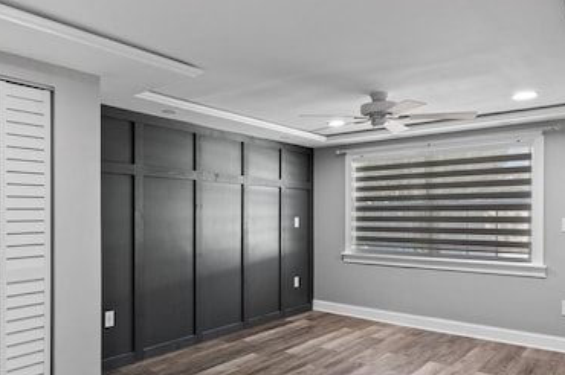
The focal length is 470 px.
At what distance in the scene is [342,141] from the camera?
5907 mm

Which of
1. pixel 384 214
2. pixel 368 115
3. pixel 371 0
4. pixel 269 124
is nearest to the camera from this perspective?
pixel 371 0

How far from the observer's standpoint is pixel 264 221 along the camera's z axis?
5593 millimetres

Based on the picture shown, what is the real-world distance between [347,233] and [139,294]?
10.0ft

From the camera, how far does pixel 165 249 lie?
429 cm

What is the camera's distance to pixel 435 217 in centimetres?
562

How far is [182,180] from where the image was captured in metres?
4.50

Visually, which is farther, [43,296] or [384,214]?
[384,214]

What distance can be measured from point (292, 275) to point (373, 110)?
285 centimetres

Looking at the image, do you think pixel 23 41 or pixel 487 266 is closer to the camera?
pixel 23 41

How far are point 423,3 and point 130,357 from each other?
11.2 ft

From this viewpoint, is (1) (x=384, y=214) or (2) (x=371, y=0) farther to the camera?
(1) (x=384, y=214)

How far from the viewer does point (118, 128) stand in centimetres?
390

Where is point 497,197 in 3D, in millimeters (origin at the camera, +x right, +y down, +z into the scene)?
(2154, 120, 5261)

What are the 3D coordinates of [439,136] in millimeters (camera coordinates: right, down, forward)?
(1661, -544, 5521)

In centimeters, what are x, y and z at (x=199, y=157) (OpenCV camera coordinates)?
(-86, -30, 469)

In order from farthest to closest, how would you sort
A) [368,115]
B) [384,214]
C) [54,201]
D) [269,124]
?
1. [384,214]
2. [269,124]
3. [368,115]
4. [54,201]

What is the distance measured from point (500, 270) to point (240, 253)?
266 centimetres

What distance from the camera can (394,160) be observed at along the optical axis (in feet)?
19.5

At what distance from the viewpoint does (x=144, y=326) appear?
403 centimetres

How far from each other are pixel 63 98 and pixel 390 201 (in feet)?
13.8

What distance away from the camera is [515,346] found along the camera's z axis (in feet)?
16.2

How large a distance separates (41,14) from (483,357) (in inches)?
177
